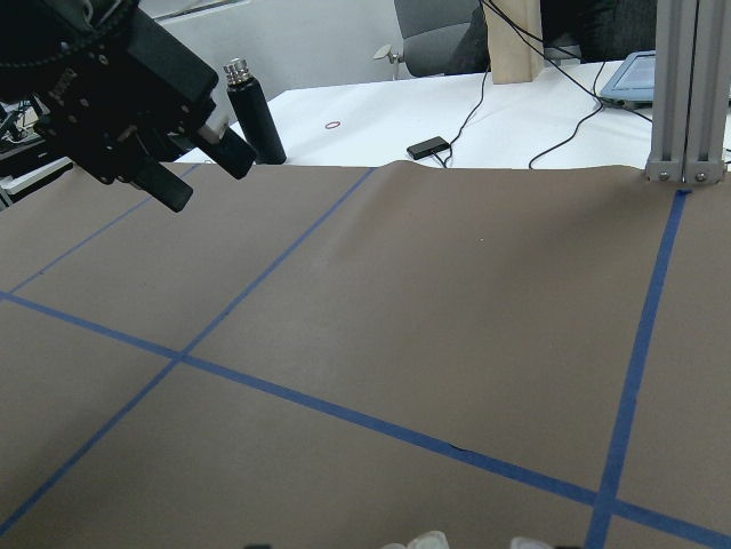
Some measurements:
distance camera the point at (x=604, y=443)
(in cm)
Approx. 34.1 cm
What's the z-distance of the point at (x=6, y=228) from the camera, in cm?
Approx. 99.2 cm
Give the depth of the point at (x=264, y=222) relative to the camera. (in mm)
Approx. 726 mm
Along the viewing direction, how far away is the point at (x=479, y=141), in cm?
Approx. 100.7 cm
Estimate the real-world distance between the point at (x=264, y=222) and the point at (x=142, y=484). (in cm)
Approx. 39.3 cm
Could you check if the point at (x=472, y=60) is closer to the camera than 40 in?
Nope
